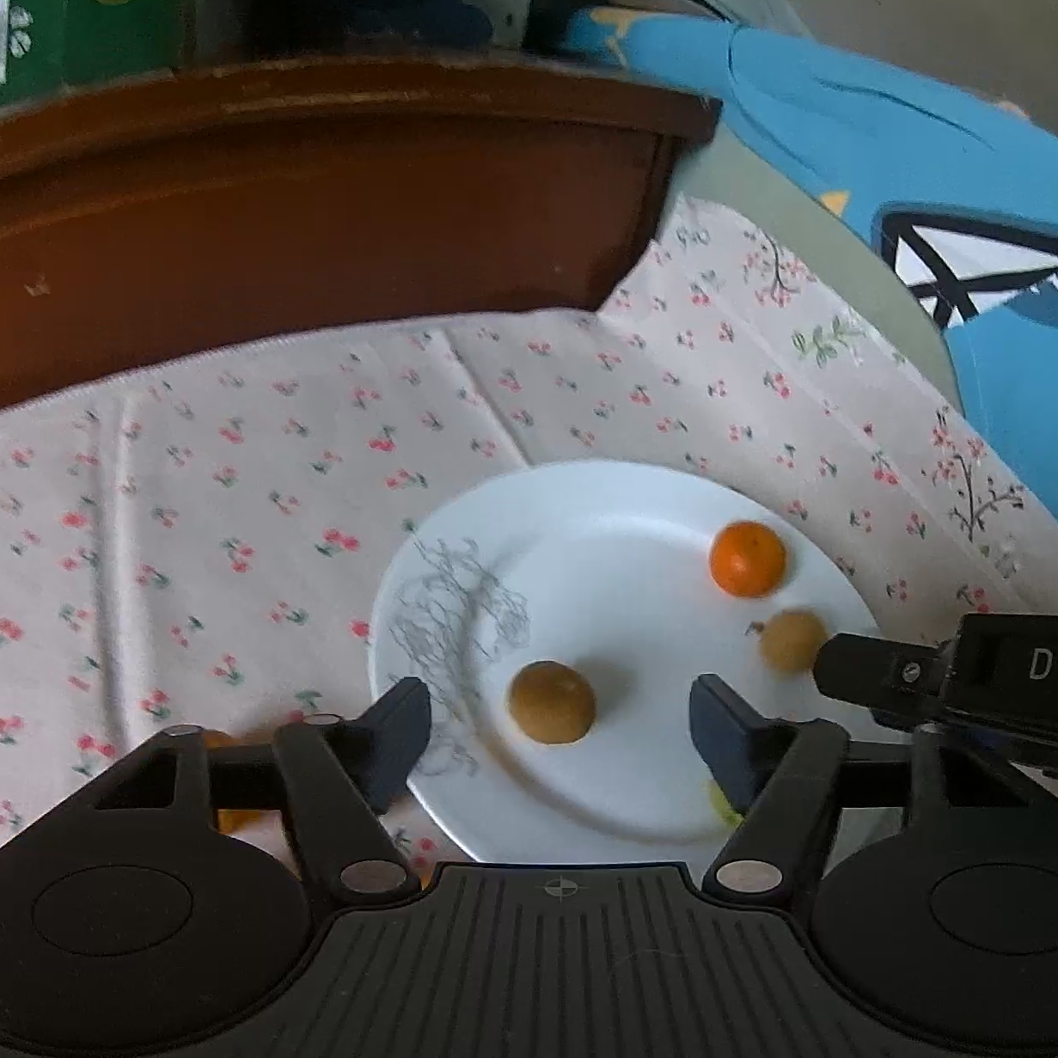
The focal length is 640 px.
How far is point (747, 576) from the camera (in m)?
0.257
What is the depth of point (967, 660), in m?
0.103
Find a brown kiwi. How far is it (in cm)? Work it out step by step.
Pixel: (552, 702)
Opposite edges: (514, 676), (588, 731)
Apparent size = √((588 − 514)² + (731 − 676)²) = 92 px
Physical size ≈ 3.0 cm
Distance = focal length × physical size / apparent size = 640 × 3.0 / 92 = 20.9 cm
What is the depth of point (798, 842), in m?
0.066
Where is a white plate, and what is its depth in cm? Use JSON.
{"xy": [632, 509], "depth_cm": 29.0}
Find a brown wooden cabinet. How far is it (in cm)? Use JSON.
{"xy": [288, 225], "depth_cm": 29.3}
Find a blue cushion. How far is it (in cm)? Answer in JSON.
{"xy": [1036, 302], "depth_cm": 20.7}
